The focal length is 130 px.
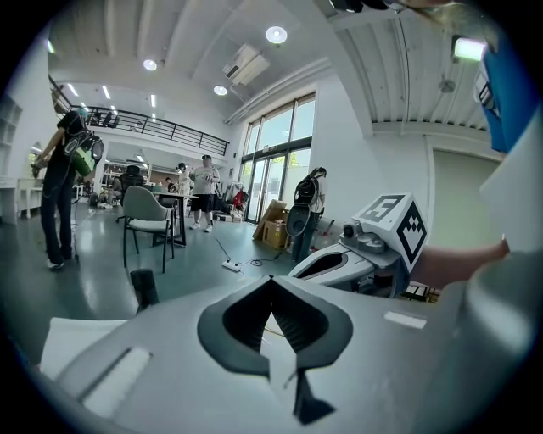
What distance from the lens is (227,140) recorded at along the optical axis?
5.723 meters

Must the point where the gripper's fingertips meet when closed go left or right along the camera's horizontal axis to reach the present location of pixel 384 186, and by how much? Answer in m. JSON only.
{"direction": "right", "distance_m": 1.959}

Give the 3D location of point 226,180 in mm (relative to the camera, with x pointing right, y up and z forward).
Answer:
(-1995, 1496, 5660)

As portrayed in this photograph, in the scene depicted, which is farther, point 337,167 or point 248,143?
point 248,143

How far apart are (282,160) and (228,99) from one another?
440.9 cm

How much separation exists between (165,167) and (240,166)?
3678 millimetres

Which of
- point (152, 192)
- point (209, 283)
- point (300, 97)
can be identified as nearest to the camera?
point (209, 283)

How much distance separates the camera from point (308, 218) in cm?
157.2

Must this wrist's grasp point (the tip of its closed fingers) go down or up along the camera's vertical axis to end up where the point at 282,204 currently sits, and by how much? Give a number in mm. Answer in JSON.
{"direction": "up", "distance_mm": 214}

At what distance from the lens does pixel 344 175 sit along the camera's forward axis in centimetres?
224.7

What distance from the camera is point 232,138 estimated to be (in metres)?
5.632

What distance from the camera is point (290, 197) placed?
11.655 ft

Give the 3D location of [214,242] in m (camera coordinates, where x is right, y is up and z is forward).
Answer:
(-0.973, -0.540, 2.130)

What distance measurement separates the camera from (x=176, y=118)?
392.9cm

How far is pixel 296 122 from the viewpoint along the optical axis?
138.15 inches

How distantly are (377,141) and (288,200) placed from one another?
2.535 m

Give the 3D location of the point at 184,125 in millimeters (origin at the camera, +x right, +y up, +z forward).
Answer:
(-3607, 3696, 4245)

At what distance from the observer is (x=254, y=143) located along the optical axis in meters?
4.931

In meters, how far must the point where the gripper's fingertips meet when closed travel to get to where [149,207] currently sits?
1.253

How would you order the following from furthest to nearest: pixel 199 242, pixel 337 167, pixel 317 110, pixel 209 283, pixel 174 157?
pixel 174 157 → pixel 317 110 → pixel 337 167 → pixel 199 242 → pixel 209 283

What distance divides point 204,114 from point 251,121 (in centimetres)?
220.0

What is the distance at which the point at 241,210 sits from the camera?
4.645 meters

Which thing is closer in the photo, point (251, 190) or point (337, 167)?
point (337, 167)

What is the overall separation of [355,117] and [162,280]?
12.967 feet

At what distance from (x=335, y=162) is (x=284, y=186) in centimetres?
164.7

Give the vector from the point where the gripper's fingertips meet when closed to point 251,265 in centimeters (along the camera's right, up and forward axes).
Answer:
(-23.6, -63.4, 145.5)

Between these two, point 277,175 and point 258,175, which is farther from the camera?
point 258,175
